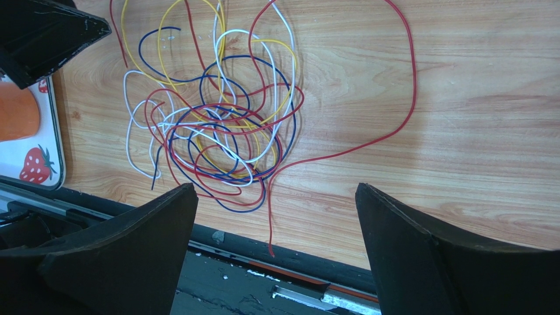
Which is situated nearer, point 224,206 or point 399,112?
point 399,112

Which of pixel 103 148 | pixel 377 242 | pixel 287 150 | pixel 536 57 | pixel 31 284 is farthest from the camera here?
pixel 103 148

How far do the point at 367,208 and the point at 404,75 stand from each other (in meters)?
0.140

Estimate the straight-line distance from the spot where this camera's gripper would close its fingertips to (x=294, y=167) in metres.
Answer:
0.126

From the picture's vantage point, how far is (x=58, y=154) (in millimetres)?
391

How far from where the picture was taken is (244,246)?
339 mm

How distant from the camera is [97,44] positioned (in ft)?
1.125

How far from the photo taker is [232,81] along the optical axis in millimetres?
272

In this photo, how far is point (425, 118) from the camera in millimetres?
222

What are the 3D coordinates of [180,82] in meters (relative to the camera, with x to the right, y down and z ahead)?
(-0.099, -0.078, 0.293)

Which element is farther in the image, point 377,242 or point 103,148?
point 103,148

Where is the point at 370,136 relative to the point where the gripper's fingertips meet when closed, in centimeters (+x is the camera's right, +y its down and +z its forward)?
(8.1, -3.4, 9.1)

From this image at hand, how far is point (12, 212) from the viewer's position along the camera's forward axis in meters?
0.475

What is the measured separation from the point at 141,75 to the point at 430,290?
1.131 feet

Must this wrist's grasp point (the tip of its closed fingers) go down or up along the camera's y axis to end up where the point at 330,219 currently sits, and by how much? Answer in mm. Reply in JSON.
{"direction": "down", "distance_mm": 44}

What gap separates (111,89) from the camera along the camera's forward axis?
0.350m

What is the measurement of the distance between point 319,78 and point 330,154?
0.068 meters

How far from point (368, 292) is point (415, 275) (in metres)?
0.230

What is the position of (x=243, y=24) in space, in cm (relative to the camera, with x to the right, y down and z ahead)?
(-3.1, -12.4, 26.4)

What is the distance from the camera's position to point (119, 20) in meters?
0.322

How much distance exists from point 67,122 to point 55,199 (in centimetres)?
15.8

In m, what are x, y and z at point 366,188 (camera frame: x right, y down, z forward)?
(0.042, 0.015, 0.132)

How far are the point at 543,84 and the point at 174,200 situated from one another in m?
0.244

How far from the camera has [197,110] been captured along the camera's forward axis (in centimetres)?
30.1

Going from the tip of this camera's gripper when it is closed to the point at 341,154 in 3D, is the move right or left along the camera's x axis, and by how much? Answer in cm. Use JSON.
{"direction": "right", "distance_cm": 5.8}

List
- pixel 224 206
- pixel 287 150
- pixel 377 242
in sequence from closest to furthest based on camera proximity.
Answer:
pixel 377 242 < pixel 287 150 < pixel 224 206

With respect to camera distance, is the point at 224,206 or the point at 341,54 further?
the point at 224,206
